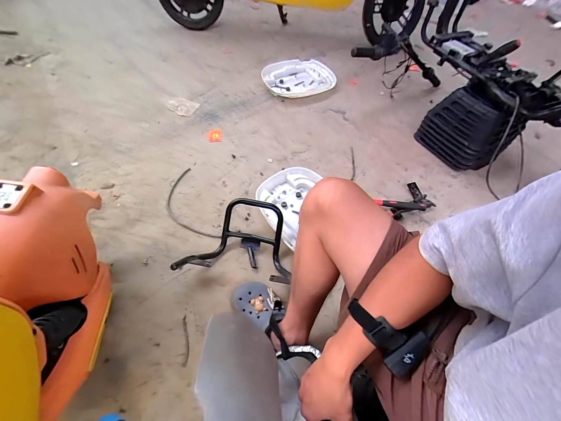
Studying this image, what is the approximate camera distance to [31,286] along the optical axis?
36.6 cm

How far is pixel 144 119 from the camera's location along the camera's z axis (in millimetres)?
1038

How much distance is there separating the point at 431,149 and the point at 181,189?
1.012 metres

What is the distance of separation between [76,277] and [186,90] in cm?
98.6

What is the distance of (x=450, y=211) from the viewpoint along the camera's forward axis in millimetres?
904

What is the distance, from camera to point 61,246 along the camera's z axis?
41.2 centimetres

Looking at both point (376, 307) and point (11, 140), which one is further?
point (11, 140)

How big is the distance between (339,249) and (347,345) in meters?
0.143

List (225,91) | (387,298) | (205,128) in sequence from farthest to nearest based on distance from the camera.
(225,91)
(205,128)
(387,298)

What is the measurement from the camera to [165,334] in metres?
0.636

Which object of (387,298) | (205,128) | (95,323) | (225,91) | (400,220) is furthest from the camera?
(225,91)

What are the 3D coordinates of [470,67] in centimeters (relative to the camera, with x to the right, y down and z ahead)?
(68.0, -51.1, 89.6)

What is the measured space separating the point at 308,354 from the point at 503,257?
38.9cm

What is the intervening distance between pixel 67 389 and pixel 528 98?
52.42 inches

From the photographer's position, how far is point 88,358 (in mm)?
444

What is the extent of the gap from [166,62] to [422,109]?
130.1cm

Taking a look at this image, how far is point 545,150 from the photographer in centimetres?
113.4

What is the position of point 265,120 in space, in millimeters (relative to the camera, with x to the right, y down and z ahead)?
(-66, -398, 1107)

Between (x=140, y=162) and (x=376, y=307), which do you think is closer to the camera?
(x=376, y=307)

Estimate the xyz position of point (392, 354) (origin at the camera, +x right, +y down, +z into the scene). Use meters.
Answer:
(0.152, 0.196, 0.340)

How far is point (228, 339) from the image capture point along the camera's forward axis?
0.338 m

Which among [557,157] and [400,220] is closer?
[400,220]

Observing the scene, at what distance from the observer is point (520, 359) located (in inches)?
7.81
